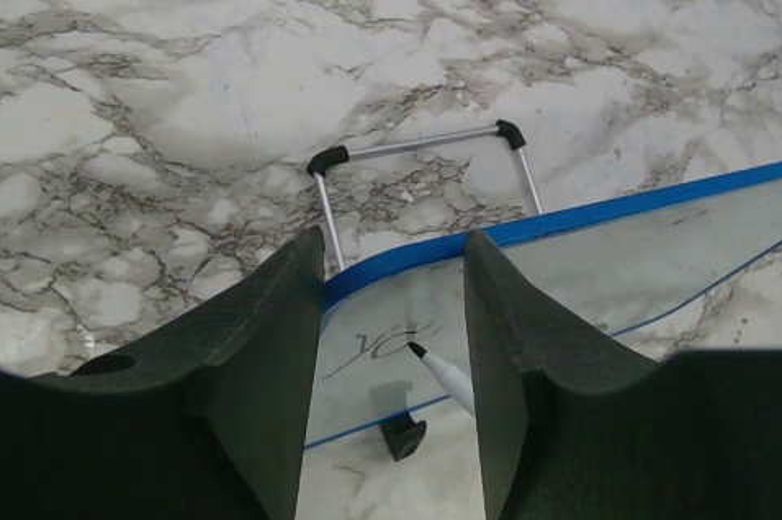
Estimate the distance from the fingertips to the white marker. Measure in cm. Reply in plain English. -> 8.9 cm away.
